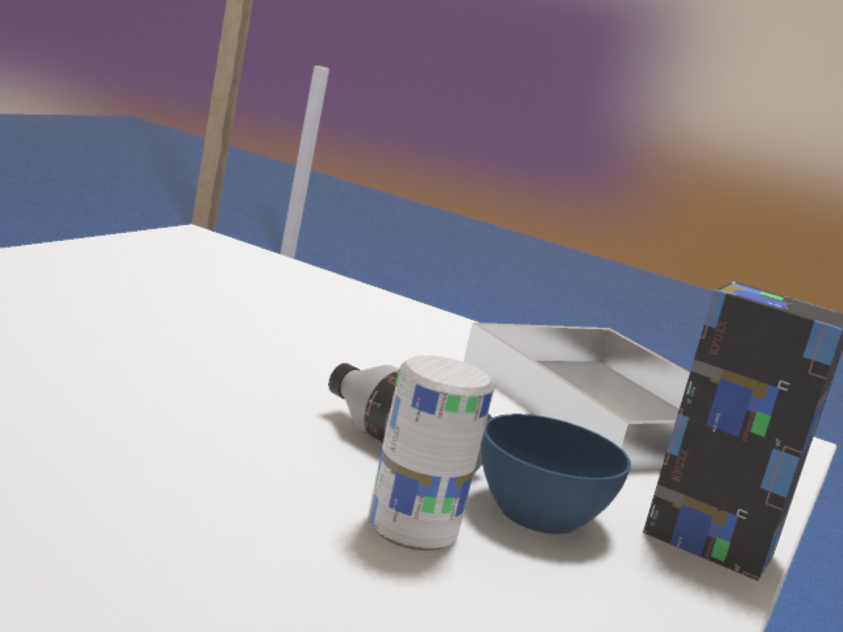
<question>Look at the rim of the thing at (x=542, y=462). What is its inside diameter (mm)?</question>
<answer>110 mm</answer>
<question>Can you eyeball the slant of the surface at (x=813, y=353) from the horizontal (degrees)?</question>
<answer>90°</answer>
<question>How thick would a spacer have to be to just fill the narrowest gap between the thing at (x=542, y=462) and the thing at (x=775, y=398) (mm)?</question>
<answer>26 mm</answer>
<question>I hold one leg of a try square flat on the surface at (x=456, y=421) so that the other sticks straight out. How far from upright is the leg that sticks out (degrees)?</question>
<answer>90°</answer>
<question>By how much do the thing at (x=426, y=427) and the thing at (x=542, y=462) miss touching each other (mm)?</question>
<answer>29 mm</answer>
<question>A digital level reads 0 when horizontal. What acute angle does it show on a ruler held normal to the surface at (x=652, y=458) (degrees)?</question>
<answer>0°</answer>
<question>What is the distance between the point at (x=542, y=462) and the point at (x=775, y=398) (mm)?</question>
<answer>194 mm</answer>
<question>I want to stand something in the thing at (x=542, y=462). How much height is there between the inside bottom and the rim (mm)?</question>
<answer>54 mm</answer>
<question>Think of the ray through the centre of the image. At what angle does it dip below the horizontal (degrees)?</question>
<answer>16°</answer>
